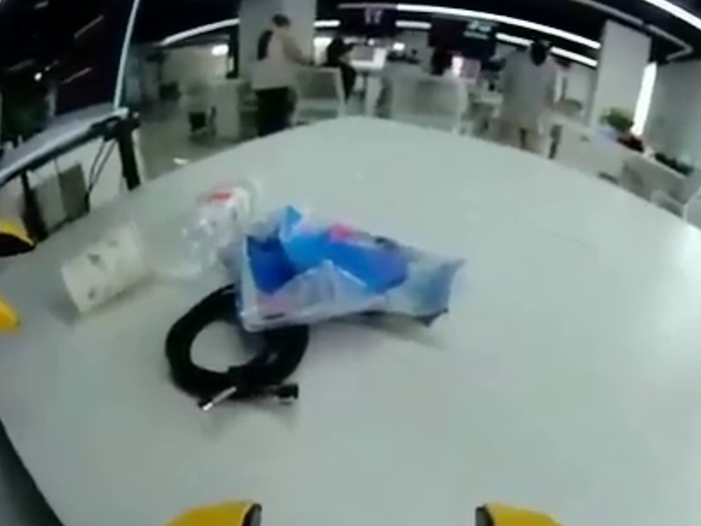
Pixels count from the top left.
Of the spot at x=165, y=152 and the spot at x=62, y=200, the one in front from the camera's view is the spot at x=62, y=200.
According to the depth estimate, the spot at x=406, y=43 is 10.5 ft from the camera.
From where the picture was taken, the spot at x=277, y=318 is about 0.8 ft away.
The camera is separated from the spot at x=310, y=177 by 1.9 ft.
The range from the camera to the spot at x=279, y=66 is 9.4 ft.
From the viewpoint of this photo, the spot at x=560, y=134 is 8.4 ft away.
